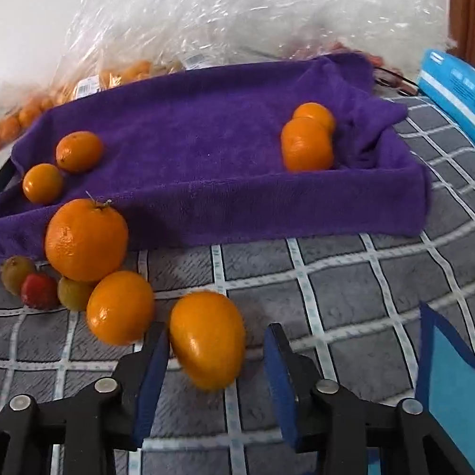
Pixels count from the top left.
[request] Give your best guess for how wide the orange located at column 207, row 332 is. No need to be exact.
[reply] 3 centimeters
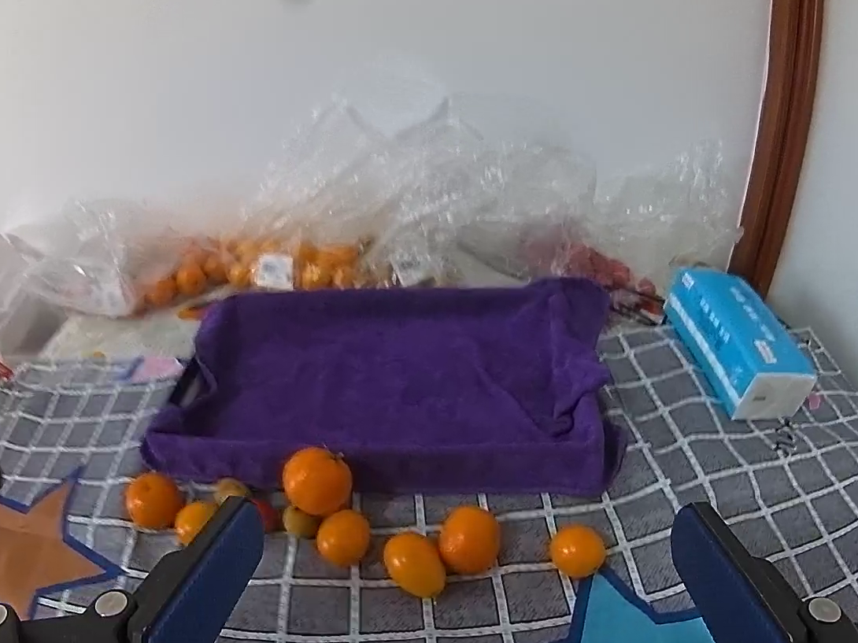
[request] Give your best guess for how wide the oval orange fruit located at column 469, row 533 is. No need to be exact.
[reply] 3 centimeters
